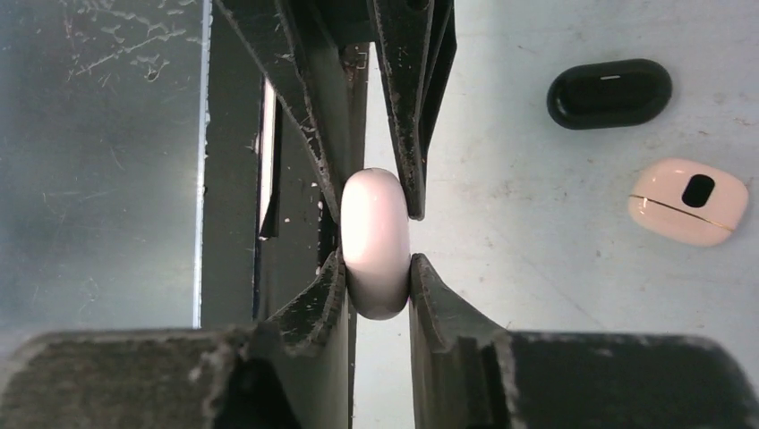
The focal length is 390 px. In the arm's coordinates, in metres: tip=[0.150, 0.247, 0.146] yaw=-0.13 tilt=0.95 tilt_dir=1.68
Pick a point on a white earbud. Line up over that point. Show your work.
White earbud: at (372, 207)
Where the gripper would land: (444, 243)
Offset right in the image: about 0.006 m (measured in the arm's xy plane; from this camera angle, the point appears left of the landing spot)
Offset up in the image: about 0.020 m
Image right, in the arm's axes = (cos(yaw), sin(yaw)) = (cos(-0.13), sin(-0.13)) = (0.992, -0.130)
Image up, in the arm's axes = (-sin(yaw), cos(yaw)) = (0.130, 0.992)
Move = offset right * image right + offset up * image up = 0.006 * (0.992, -0.130) + 0.020 * (0.130, 0.992) = (0.009, 0.019) m
New position = tip + move = (0.150, 0.247) + (0.009, 0.019) = (0.159, 0.266) m
Distance to move = sqrt(0.009^2 + 0.019^2) = 0.021 m
Already lined up (within 0.02 m)? 0.021 >= 0.02, so no
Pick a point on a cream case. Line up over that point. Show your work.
Cream case: at (688, 200)
Where the gripper would land: (444, 243)
Offset right in the image: about 0.141 m
Offset up in the image: about 0.025 m
Image right, in the arm's axes = (cos(yaw), sin(yaw)) = (cos(-0.13), sin(-0.13)) = (0.992, -0.130)
Image up, in the arm's axes = (-sin(yaw), cos(yaw)) = (0.130, 0.992)
Move = offset right * image right + offset up * image up = 0.141 * (0.992, -0.130) + 0.025 * (0.130, 0.992) = (0.143, 0.006) m
New position = tip + move = (0.150, 0.247) + (0.143, 0.006) = (0.293, 0.253) m
Distance to move = sqrt(0.143^2 + 0.006^2) = 0.143 m
Already lined up (within 0.02 m)? 0.143 >= 0.02, so no
